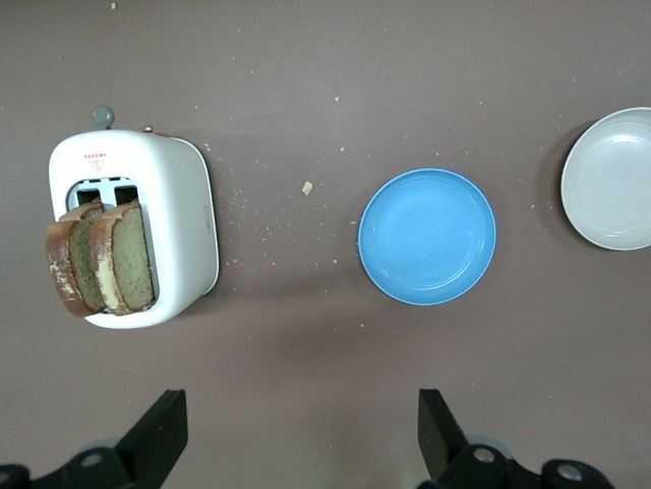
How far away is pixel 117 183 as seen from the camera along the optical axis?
1.386 feet

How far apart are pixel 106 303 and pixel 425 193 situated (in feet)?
1.390

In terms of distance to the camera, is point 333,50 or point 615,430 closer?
point 333,50

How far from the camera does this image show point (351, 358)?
0.622m

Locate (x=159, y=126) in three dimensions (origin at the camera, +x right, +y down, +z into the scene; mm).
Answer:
(-244, -175, 563)

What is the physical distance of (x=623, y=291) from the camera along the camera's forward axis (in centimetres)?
59.7

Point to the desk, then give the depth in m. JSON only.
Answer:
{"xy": [305, 61], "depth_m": 0.545}

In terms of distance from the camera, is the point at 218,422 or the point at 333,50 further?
the point at 218,422

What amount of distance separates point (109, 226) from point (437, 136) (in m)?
0.433

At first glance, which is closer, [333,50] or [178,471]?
[333,50]

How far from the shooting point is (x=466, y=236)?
579 mm

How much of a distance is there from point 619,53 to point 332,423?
68.8 centimetres

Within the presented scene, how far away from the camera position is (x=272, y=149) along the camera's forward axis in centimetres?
56.7

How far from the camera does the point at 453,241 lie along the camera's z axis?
1.910ft

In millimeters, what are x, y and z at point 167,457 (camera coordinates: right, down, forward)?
(-55, 71, 133)

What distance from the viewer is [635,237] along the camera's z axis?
56.7 centimetres

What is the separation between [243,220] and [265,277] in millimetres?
92

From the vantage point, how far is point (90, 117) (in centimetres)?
56.2
